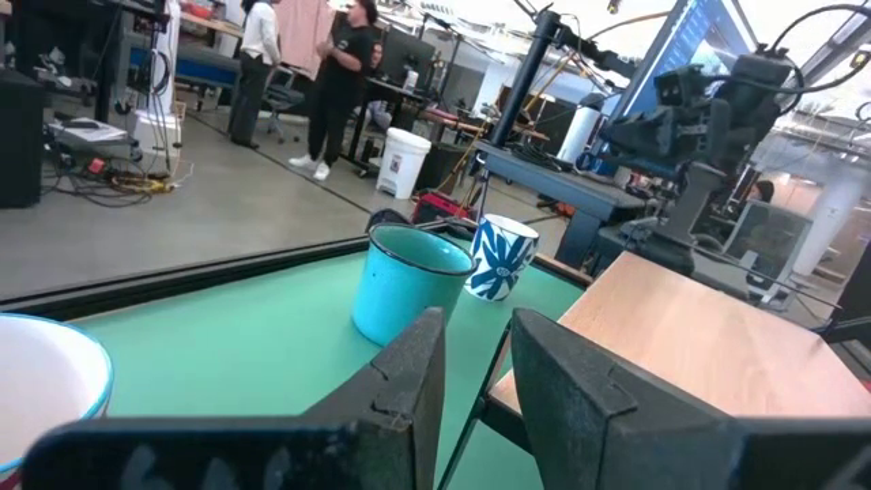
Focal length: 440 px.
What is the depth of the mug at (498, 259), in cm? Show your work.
Physical size ≈ 7.5 cm
Edges: (471, 248), (522, 269)
Apparent size = √((522 - 471)² + (269 - 248)²) = 55 px
Depth = focal length × physical size / apparent size = 440 × 7.5 / 55 = 60.0 cm
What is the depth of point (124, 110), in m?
3.112
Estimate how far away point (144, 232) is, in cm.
206.1
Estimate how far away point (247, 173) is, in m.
3.286
